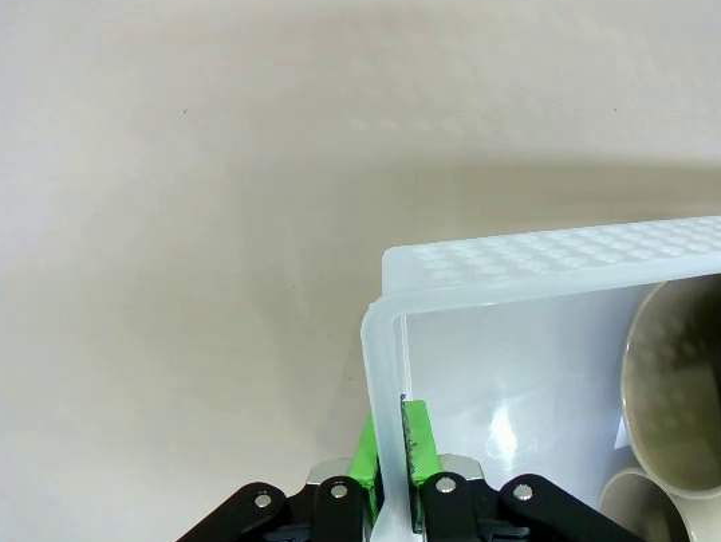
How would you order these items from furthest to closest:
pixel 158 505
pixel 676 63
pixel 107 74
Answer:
pixel 158 505 → pixel 107 74 → pixel 676 63

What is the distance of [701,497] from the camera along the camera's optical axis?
13.2cm

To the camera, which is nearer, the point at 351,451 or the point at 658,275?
the point at 658,275

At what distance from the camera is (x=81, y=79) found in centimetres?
19.2

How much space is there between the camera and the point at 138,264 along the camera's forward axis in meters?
0.223

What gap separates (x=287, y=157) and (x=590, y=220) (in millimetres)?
133

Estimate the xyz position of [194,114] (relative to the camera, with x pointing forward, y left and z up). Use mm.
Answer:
(195, 72, 68)

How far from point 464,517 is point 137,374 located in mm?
214

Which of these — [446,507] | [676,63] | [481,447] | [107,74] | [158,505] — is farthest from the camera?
[158,505]

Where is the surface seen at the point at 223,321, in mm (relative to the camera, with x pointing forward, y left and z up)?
(226, 66, -24)

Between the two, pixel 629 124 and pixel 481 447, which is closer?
pixel 629 124

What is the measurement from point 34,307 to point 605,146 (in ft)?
1.008

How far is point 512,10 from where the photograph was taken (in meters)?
0.170

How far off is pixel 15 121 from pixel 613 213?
0.297m

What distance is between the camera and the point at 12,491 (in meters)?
0.303

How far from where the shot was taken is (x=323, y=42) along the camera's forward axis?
0.181m

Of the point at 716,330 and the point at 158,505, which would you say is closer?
the point at 716,330

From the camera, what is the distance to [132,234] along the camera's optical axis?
217mm

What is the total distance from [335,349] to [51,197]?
16.6 cm

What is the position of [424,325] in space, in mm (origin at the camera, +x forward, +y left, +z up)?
(207, -27, -23)

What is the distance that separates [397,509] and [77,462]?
0.269 meters

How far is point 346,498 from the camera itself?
0.095 meters

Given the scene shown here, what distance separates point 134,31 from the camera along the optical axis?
18.4 centimetres
